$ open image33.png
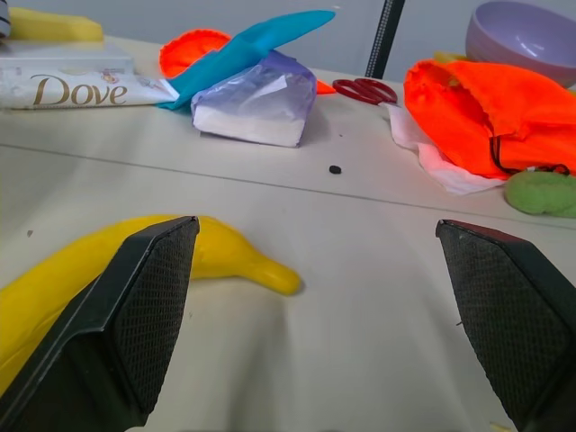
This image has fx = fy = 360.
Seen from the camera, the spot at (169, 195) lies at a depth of 0.233 meters.
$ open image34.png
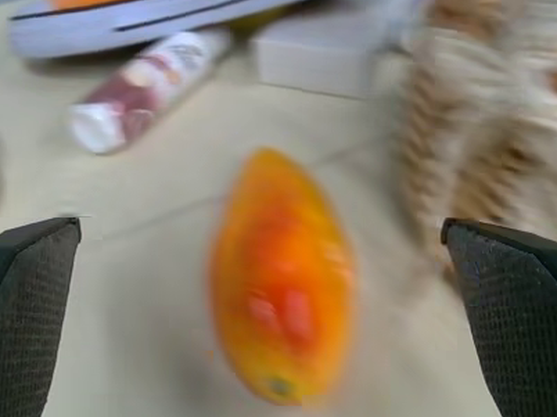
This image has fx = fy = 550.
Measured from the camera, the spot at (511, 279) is 0.086 meters away.
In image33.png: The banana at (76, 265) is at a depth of 0.149 meters.
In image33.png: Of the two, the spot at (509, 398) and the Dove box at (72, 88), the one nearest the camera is the spot at (509, 398).
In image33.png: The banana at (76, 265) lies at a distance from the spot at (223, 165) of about 0.147 meters.
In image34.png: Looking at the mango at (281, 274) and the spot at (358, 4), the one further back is the spot at (358, 4).
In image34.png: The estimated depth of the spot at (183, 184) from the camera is 0.293 meters.
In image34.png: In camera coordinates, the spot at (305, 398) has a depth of 0.182 meters.
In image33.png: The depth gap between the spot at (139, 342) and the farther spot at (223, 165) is 0.212 meters.
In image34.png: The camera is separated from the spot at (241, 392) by 0.202 meters.
